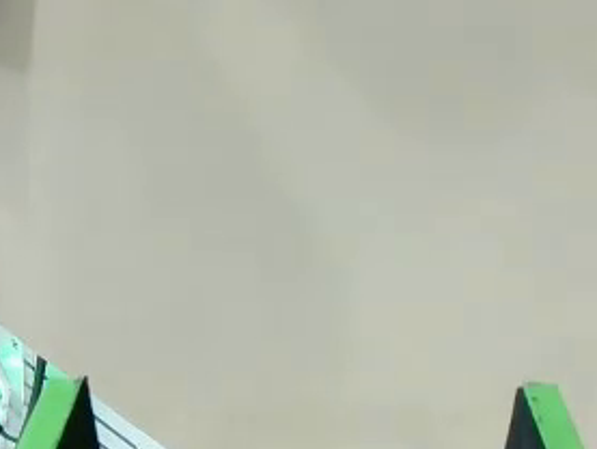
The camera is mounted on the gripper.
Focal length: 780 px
(1) distance from camera to the point at [136, 165]?
a: 62.8 centimetres
b: 43.1 centimetres
Solution: b
(2) So how far away from us is the point at [261, 298] in this picture?
a: 39.2 centimetres
b: 81.6 centimetres
c: 18.8 centimetres
d: 169.7 centimetres
Solution: a
(3) Tell me the distance from the camera to the point at [113, 245].
a: 45.7 centimetres
b: 88.4 centimetres
Solution: a
(4) what depth is the point at [332, 322] at
a: 82.1 centimetres
b: 36.7 centimetres
c: 54.9 centimetres
Solution: b
(5) Depth to the point at [382, 61], please.
a: 150.3 centimetres
b: 89.9 centimetres
c: 53.8 centimetres
d: 32.1 centimetres
Solution: d
(6) Report the depth value at the point at [457, 160].
a: 31.0 centimetres
b: 16.8 centimetres
Solution: a
